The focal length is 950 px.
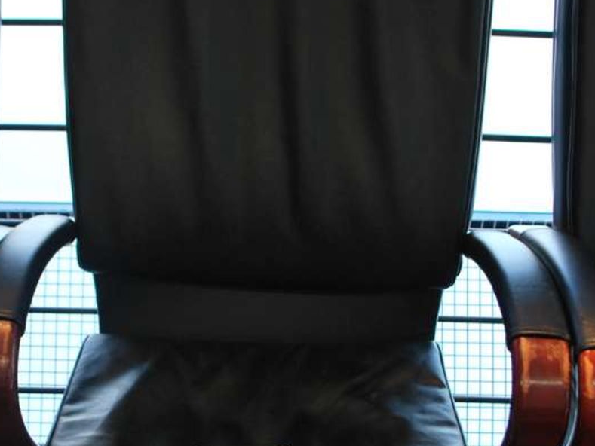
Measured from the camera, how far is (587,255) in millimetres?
1083

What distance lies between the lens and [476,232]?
1.21 meters

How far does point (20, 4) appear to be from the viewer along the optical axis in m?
2.47

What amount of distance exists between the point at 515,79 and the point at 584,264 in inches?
69.3

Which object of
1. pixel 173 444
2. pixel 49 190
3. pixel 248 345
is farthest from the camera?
pixel 49 190

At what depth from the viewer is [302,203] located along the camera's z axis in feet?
4.14

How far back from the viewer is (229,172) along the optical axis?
49.2 inches

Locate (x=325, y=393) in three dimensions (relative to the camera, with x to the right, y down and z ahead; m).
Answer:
(0.03, 0.22, 1.19)

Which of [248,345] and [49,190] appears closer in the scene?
[248,345]

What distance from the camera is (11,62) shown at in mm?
2813

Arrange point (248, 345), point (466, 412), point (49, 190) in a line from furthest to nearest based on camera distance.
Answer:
point (49, 190) > point (466, 412) > point (248, 345)

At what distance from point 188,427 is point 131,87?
0.44 metres

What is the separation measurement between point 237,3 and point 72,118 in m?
0.26

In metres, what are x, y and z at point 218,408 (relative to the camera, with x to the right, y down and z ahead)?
(-0.10, 0.23, 1.16)

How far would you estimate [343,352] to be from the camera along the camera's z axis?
1.30m

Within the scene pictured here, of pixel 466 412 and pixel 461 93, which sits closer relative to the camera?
pixel 461 93

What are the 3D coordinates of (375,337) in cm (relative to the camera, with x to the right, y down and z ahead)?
(11, 17, 138)

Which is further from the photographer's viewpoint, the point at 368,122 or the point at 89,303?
the point at 89,303

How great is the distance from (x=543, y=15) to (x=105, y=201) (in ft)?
3.95

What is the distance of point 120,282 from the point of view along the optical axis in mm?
1351

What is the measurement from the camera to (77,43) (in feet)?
3.92

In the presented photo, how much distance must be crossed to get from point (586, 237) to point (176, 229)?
0.53m

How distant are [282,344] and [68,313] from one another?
0.68m
